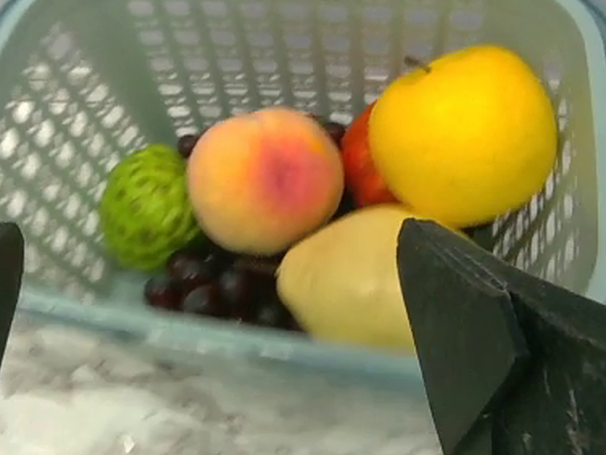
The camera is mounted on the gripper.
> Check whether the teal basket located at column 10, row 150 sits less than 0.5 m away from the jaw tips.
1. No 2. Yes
2. Yes
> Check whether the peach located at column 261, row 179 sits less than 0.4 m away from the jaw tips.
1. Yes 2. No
1. Yes
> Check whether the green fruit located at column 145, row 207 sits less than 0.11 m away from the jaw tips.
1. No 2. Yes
1. No
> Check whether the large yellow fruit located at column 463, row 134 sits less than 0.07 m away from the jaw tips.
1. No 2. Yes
1. No
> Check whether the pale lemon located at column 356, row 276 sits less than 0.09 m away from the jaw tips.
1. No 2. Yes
1. No
